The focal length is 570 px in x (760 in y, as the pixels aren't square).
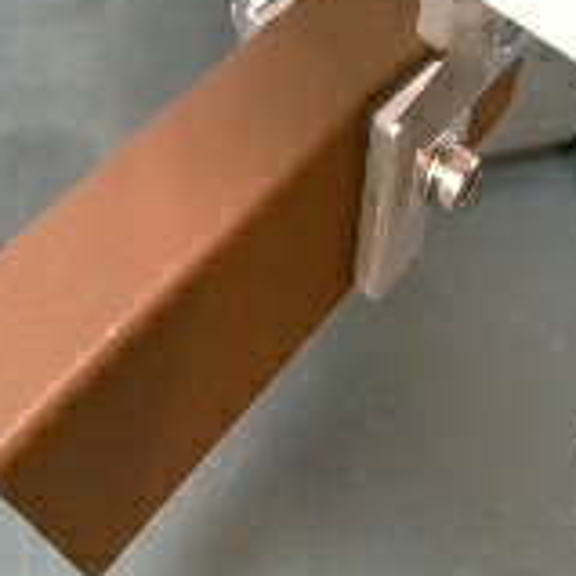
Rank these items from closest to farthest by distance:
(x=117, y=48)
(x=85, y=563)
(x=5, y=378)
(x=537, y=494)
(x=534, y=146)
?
1. (x=5, y=378)
2. (x=85, y=563)
3. (x=537, y=494)
4. (x=117, y=48)
5. (x=534, y=146)

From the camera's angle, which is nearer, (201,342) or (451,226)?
(201,342)

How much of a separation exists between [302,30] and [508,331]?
0.463ft

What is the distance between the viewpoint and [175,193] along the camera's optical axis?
0.112 metres

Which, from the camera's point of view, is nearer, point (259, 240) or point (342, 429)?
point (259, 240)

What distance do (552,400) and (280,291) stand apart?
0.134 meters

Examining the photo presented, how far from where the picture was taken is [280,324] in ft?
0.442

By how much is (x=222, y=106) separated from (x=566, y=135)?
203 mm

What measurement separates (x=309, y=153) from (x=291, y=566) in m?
0.115

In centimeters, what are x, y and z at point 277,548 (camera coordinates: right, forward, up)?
(-0.4, 19.0, -6.6)

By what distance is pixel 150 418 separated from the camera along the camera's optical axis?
113 millimetres

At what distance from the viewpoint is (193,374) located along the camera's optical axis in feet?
0.387

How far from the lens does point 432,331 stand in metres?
0.228

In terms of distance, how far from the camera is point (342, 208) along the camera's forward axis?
13.0 centimetres

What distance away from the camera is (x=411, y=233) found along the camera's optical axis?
140mm

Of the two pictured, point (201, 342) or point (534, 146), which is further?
point (534, 146)

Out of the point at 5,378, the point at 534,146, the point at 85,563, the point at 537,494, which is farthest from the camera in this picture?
the point at 534,146

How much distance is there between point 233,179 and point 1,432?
0.053 meters

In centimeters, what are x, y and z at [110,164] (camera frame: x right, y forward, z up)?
(-3.6, 11.8, 1.9)

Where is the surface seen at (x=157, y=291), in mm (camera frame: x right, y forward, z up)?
(-23, 102, -1)

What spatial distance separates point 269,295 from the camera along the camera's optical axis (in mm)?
126

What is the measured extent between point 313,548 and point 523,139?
171 mm

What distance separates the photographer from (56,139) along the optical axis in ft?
0.805
